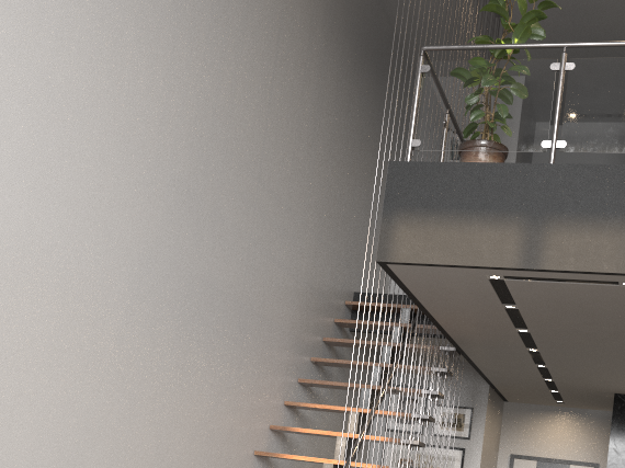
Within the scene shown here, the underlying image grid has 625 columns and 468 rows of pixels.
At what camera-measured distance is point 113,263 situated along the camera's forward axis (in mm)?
5150

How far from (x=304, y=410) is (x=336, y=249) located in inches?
59.2

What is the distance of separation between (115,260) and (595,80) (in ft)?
9.30

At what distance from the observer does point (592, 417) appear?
34.3ft

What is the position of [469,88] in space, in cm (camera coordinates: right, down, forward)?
(92, -83, 581)

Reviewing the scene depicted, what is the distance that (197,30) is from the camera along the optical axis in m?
6.04

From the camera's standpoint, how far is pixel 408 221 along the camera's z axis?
18.4 feet

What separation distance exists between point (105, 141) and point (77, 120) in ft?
0.86

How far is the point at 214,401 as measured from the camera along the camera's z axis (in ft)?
20.8

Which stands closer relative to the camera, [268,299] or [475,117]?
[475,117]

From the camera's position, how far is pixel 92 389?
16.3 ft

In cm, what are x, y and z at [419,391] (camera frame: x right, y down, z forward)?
(81, 118, 714)

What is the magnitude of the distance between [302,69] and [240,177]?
1397 mm

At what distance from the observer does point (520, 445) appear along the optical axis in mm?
10603

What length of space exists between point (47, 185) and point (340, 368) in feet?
15.5

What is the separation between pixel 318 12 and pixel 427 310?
2695mm

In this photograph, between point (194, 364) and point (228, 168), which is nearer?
point (194, 364)

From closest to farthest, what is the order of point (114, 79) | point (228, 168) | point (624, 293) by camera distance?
point (114, 79) < point (624, 293) < point (228, 168)

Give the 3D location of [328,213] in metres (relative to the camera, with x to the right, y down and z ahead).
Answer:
(0.14, -0.17, 8.38)

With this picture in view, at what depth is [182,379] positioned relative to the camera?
5.90 meters

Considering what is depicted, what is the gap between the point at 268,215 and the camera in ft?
23.4

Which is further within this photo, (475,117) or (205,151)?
(205,151)

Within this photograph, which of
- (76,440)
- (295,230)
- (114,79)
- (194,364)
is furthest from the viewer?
(295,230)
